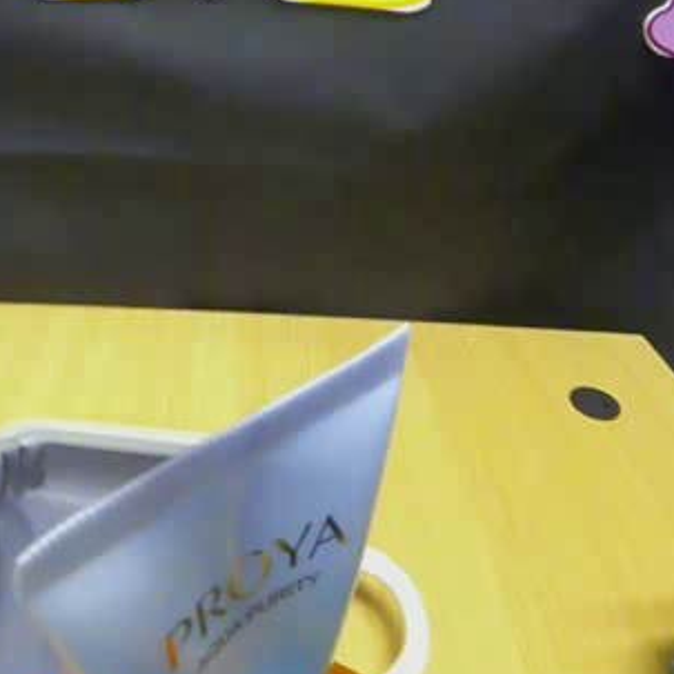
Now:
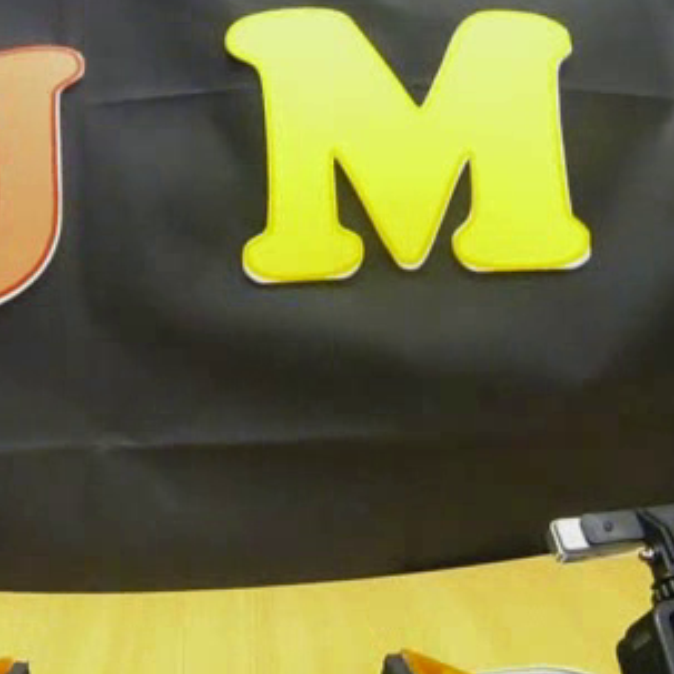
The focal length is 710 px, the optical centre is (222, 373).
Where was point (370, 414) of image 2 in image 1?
[150, 141]
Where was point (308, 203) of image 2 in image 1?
out of view
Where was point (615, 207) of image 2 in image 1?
out of view
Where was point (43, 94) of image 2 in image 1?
out of view
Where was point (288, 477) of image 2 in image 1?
[66, 198]
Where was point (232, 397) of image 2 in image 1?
[12, 115]
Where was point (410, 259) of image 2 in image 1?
out of view
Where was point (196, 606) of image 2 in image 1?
out of view
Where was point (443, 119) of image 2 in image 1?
out of view
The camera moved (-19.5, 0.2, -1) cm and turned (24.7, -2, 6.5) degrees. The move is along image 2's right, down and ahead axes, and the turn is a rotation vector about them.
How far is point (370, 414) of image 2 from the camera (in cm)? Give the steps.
Match in image 1: (150, 141)
Lens distortion: too large to triangulate
Depth by eye ≈ 66.7 cm
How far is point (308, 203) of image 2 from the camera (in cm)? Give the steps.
Match in image 1: out of view, so can't triangulate
Depth by eye ≈ 62.3 cm
